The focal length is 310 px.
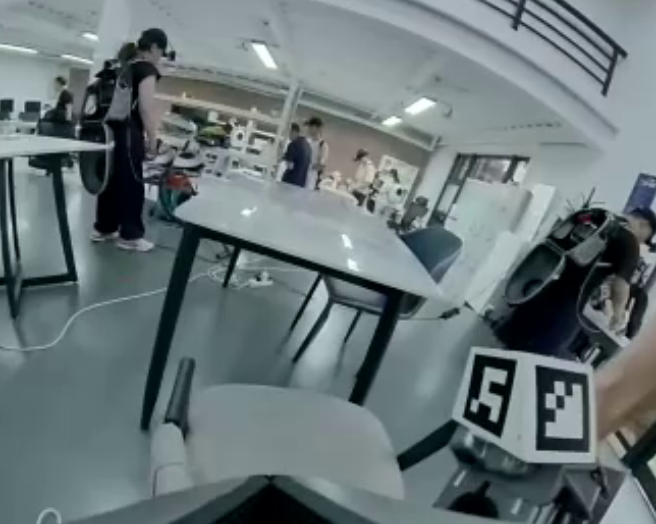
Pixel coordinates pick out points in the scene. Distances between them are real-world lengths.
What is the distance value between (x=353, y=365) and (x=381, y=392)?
0.206 m

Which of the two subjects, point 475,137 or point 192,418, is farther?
point 475,137

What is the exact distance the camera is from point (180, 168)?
302.4cm

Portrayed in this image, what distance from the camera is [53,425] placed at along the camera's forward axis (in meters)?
0.628

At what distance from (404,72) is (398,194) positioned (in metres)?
1.874

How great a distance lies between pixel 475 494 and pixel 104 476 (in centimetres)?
92.6

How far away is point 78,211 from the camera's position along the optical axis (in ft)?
7.398

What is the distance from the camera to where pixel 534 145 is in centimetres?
406.7

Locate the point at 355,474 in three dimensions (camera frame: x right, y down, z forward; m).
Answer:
(0.064, 0.386, 0.485)

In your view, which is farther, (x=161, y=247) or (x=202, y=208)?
(x=161, y=247)

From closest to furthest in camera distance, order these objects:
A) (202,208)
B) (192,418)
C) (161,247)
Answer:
(192,418)
(202,208)
(161,247)

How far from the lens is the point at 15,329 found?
87.9 cm

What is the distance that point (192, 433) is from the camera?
434 millimetres

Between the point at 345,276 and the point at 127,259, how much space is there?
1691 mm

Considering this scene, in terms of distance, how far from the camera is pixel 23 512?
0.364m

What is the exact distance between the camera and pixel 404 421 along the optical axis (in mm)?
1324

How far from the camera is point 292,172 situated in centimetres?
359.5

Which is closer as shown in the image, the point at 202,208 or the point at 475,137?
the point at 202,208

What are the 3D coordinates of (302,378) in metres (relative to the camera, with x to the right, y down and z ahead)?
(-0.108, 0.526, 1.327)

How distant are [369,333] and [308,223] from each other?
4.231 ft

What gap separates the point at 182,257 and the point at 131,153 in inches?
65.68

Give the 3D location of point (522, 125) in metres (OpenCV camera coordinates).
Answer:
(2.736, -1.997, 4.100)

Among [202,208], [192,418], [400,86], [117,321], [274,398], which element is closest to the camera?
[192,418]
